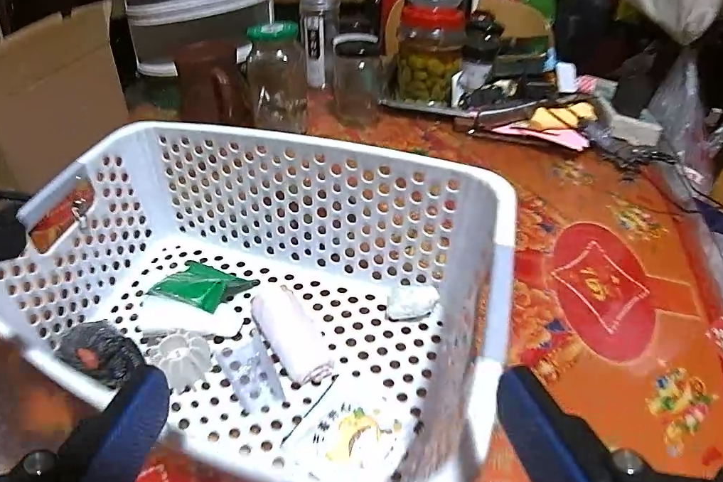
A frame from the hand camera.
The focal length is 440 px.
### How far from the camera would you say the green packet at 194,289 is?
0.309 m.

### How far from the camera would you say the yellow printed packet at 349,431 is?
0.255 m.

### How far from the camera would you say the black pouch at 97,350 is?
0.263 m.

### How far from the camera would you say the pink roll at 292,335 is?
0.286 m.

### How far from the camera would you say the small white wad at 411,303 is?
0.326 m.

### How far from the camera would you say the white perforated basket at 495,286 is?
0.191 m.

